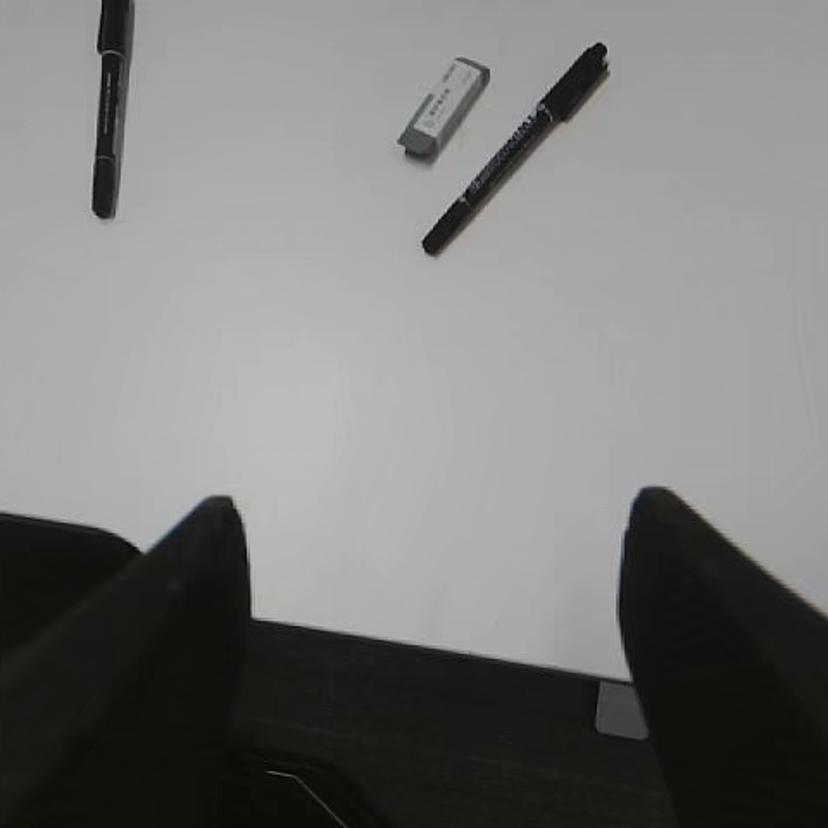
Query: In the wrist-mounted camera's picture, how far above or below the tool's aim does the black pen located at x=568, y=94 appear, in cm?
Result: up by 3 centimeters
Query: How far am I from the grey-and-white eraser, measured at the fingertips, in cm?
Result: about 31 centimeters
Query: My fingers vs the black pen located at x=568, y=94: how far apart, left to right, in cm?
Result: right by 7 centimeters
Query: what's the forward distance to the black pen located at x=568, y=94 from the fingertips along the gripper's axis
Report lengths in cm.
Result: about 31 centimeters
